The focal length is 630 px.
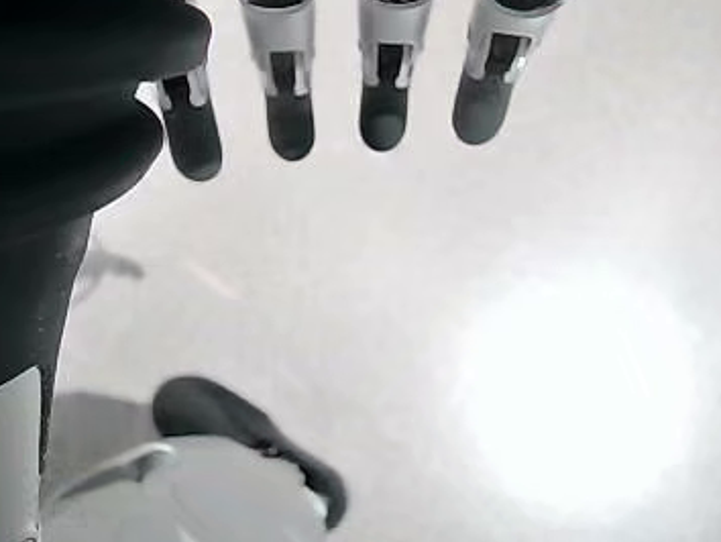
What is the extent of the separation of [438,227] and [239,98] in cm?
22.4

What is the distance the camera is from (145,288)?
1.901 feet

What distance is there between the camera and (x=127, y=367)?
577 mm

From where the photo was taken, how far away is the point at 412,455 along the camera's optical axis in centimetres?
56.0

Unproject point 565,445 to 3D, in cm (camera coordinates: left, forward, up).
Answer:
(-17.5, 55.3, -14.9)

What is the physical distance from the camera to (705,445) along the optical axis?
548 mm

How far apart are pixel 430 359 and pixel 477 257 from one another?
0.10m

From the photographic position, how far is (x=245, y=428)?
0.56 meters

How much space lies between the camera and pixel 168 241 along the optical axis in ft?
1.90

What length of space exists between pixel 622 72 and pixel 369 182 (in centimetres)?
24.6

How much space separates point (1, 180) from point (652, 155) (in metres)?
0.59

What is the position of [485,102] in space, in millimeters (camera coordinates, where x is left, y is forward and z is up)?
(-28, 141, 38)

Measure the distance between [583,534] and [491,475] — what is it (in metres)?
0.09

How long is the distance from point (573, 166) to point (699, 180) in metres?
0.11

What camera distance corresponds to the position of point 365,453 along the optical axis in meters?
0.56

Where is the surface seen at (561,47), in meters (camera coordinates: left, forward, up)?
(-0.181, 0.565, 0.203)

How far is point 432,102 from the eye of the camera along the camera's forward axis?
57.2 centimetres

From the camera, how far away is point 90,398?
577 millimetres
